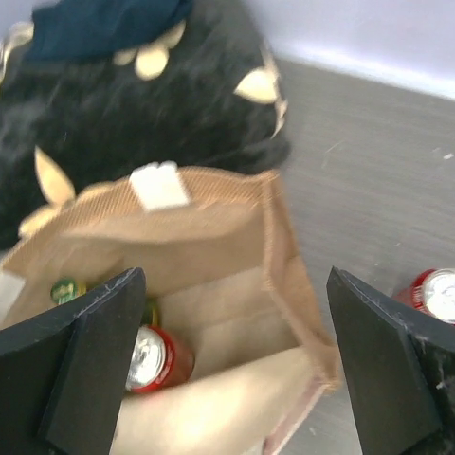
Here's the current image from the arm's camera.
Input: Relative to the canvas bag located at (217,204), is the gripper on the right?
Output: yes
Input: If the gripper travels 9 in the way it's pointing, do its fingertips pass the point level with the canvas bag located at (217,204)?
Output: yes
